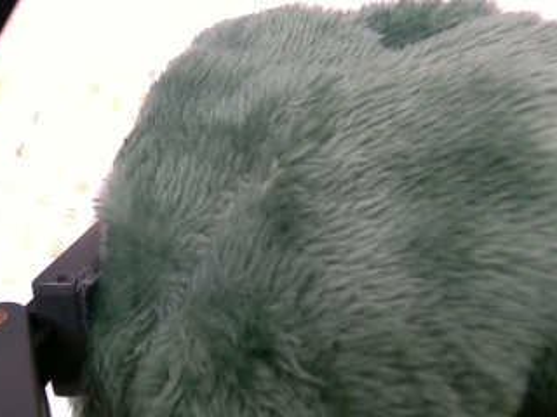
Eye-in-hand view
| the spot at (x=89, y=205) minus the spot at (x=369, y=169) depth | 146 mm |
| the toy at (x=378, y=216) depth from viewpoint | 64 mm |
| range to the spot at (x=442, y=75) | 68 mm |
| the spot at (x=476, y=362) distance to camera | 56 mm |
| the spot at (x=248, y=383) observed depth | 61 mm |
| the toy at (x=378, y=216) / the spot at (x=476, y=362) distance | 25 mm |
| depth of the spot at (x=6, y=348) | 64 mm |
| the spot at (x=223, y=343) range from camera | 63 mm |
